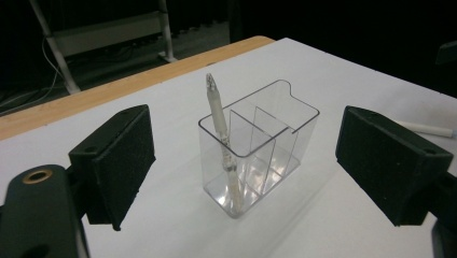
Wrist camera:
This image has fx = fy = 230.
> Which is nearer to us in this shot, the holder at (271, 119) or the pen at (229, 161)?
The pen
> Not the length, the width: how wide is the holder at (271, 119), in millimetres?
Roughly 150 mm
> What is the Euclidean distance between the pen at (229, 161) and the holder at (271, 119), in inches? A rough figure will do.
Roughly 3 in
